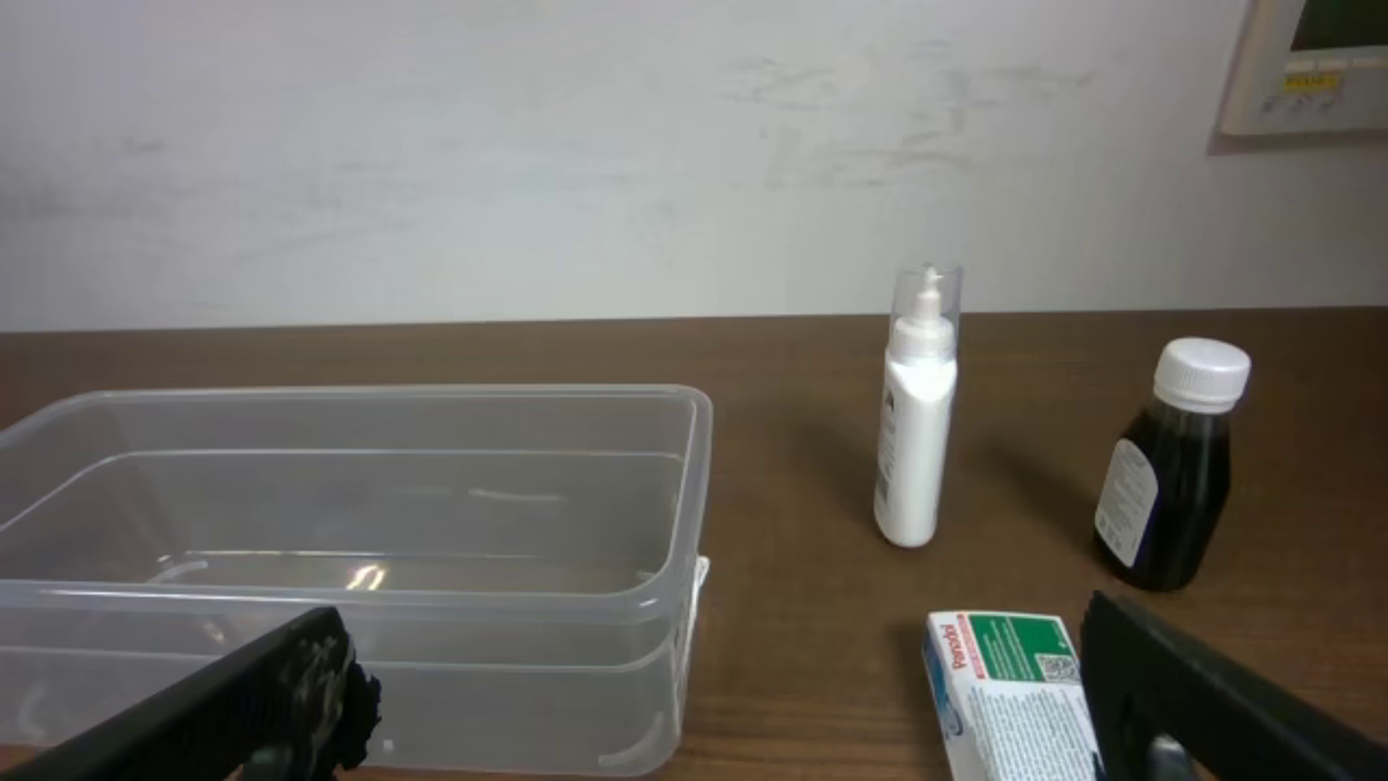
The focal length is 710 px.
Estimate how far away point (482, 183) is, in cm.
60.2
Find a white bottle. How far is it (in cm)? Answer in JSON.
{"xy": [922, 369], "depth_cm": 31.0}
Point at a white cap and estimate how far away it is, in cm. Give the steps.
Location: (1202, 367)
Endpoints: (1192, 411), (1210, 342)
Span in pixels = √((1210 - 1192)² + (411 - 342)²) = 71 px
True span ≈ 2.9 cm
Distance from the camera = focal length · true span / span in pixels = 710 · 2.9 / 71 = 29.0 cm
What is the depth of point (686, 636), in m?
0.257
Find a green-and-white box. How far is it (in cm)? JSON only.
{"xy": [1000, 654], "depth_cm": 25.7}
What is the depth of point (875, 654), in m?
0.295
